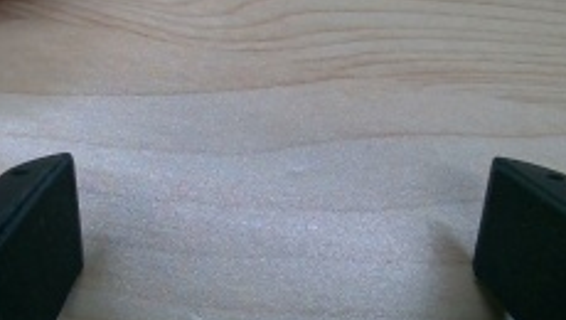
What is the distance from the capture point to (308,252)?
0.334ft

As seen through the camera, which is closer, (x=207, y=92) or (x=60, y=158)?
(x=60, y=158)

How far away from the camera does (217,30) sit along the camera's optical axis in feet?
0.413

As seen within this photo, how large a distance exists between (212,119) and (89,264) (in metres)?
0.039

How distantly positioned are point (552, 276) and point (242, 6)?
0.090 m

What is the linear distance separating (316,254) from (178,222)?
2.7cm

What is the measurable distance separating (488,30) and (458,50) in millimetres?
10

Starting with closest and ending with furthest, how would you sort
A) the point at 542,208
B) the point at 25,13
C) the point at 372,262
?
the point at 542,208
the point at 372,262
the point at 25,13

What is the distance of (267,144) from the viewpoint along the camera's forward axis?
112mm

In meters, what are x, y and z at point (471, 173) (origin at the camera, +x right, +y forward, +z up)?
(0.038, 0.113, -0.003)

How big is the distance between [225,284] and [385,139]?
46mm

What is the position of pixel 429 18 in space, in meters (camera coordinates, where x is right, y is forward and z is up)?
(0.035, 0.133, 0.034)

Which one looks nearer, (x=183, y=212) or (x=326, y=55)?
(x=183, y=212)

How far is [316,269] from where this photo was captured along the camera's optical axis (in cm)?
10.0

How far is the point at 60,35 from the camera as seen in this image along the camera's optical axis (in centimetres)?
12.2

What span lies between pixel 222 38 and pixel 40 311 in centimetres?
7.6

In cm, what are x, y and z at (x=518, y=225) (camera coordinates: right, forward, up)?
(3.5, 8.3, -1.0)

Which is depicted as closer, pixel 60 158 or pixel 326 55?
pixel 60 158

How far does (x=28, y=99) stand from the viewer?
113mm

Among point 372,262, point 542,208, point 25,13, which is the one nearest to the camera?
point 542,208

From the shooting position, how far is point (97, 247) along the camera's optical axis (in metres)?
0.099

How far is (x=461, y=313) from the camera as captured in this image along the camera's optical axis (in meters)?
0.099

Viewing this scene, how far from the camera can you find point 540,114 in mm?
121
